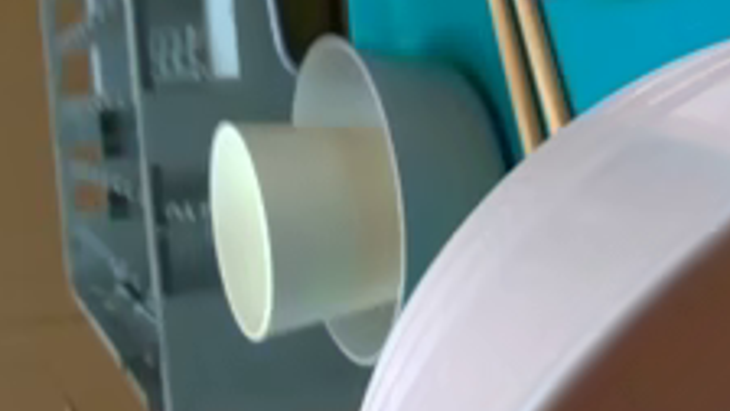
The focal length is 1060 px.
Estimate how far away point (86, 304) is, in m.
0.858
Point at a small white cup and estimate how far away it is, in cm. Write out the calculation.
Pixel: (301, 177)
Edges: (296, 130), (317, 321)
Apparent size = √((317 - 296)² + (321 - 130)²) = 192 px
Physical size ≈ 6.4 cm
Distance from the camera = focal length × physical size / apparent size = 1060 × 6.4 / 192 = 35.3 cm
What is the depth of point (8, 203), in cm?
102.2
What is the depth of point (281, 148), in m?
0.354
